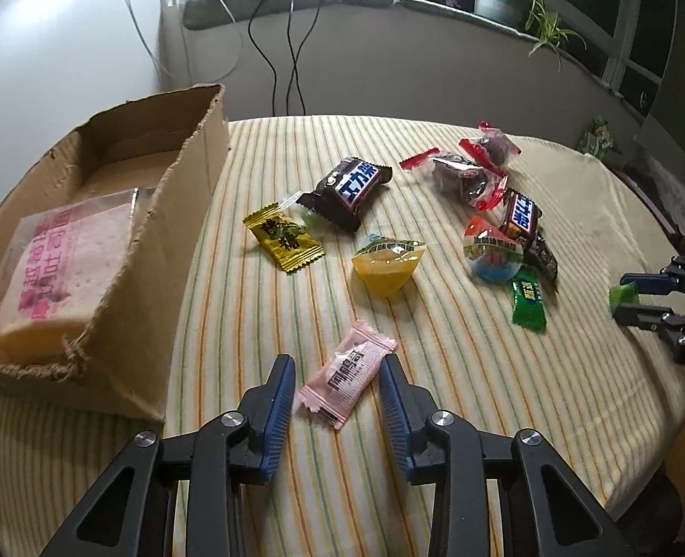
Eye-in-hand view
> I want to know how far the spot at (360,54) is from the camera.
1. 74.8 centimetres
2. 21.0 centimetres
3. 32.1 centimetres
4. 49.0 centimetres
4. 49.0 centimetres
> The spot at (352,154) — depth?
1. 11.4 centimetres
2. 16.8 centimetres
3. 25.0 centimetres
3. 25.0 centimetres
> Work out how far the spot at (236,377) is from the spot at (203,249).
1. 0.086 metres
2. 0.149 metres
1. 0.086 metres
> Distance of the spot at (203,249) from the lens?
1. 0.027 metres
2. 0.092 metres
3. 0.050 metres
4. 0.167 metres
4. 0.167 metres
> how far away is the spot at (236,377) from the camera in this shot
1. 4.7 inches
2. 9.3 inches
1. 4.7 inches
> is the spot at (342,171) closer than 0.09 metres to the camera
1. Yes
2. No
2. No
